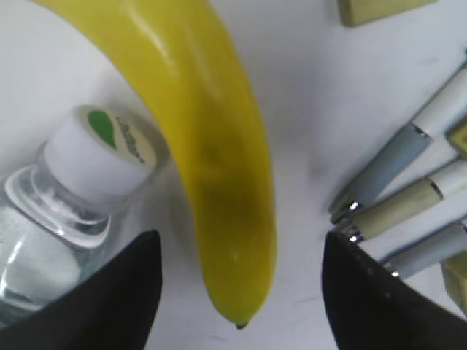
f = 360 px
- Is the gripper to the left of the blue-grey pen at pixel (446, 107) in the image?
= Yes
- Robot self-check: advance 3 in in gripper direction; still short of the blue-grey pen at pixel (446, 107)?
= No
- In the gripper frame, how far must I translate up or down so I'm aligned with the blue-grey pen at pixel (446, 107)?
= 1.6 in up
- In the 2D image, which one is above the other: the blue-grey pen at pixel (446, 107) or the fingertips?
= The blue-grey pen at pixel (446, 107)
